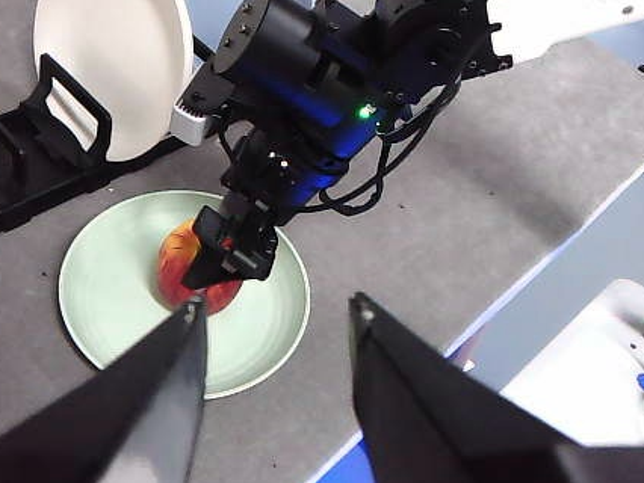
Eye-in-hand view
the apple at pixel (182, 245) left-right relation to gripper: Left.
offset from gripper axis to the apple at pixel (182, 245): Left by 7.5 centimetres / down by 16.2 centimetres.
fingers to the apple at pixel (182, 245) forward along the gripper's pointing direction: 36.4 centimetres.
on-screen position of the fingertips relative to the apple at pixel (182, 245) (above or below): Below.
